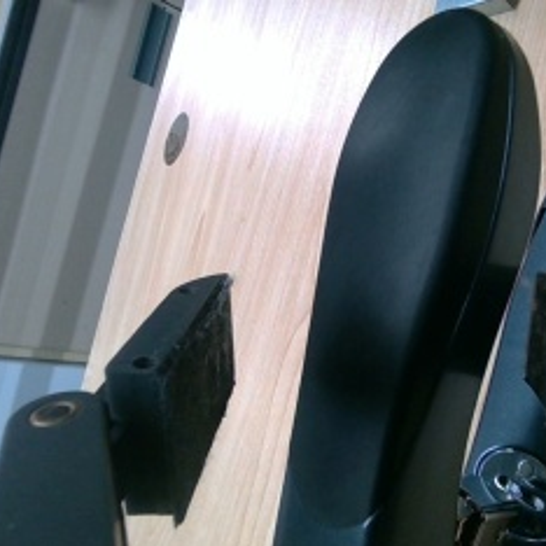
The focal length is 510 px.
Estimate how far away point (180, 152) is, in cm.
44.9
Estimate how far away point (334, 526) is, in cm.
9.4
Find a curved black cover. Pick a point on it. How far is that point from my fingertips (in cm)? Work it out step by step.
Where the fingertips would meet: pixel (373, 312), depth ≈ 11.4 cm
Curved black cover: pixel (437, 173), depth ≈ 8.2 cm
Forward = object depth - fingertip depth = 8.2 - 11.4 = -3.2 cm
Right of the fingertips ≈ 0.8 cm
Down from the fingertips ≈ -2.4 cm
Total distance = sqrt(forward^2 + right^2 + down^2) = sqrt((-3.2)^2 + 0.8^2 + (-2.4)^2) = 4.1 cm
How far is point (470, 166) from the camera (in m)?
0.08
